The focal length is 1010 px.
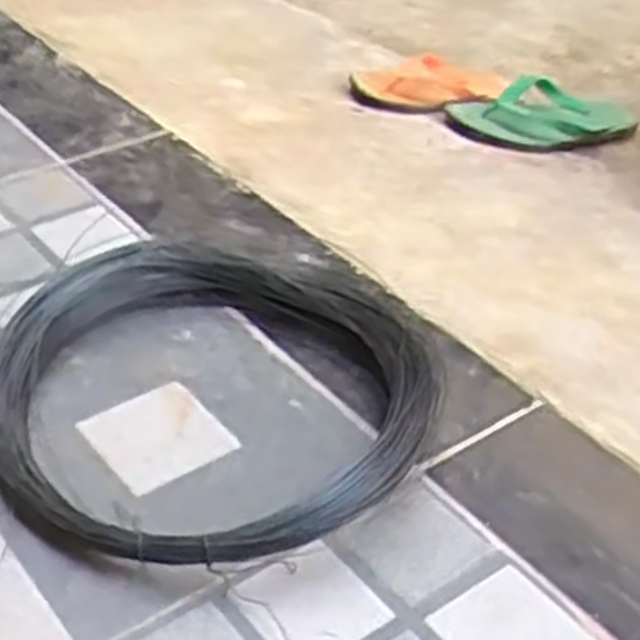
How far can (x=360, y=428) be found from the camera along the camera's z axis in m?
0.678

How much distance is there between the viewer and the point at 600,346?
0.783 meters

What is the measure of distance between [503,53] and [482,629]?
880 millimetres

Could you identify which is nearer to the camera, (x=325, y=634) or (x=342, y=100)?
(x=325, y=634)

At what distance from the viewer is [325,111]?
106.4 centimetres

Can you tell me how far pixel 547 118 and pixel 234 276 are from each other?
0.483 m

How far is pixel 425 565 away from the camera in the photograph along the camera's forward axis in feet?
1.954

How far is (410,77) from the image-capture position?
1123 mm

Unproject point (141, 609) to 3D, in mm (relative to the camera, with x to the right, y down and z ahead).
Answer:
(-101, 164, 562)

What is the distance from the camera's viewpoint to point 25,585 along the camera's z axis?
0.567 m

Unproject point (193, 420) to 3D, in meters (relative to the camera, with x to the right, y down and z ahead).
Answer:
(-0.086, 0.068, 0.682)

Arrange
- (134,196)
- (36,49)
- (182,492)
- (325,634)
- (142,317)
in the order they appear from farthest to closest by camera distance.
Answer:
(36,49)
(134,196)
(142,317)
(182,492)
(325,634)

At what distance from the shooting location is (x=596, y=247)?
0.912 m

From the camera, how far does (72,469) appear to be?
633 millimetres

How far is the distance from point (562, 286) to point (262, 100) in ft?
1.370

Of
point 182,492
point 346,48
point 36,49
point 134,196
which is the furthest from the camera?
point 346,48

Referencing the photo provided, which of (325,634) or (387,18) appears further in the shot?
(387,18)

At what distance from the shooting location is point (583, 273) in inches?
34.27

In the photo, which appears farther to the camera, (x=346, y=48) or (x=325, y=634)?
(x=346, y=48)

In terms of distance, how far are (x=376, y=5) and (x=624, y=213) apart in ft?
1.674

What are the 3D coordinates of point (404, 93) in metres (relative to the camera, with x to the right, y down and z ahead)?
(0.089, -0.243, 1.120)

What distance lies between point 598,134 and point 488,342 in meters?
0.443

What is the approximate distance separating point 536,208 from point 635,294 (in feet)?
0.495
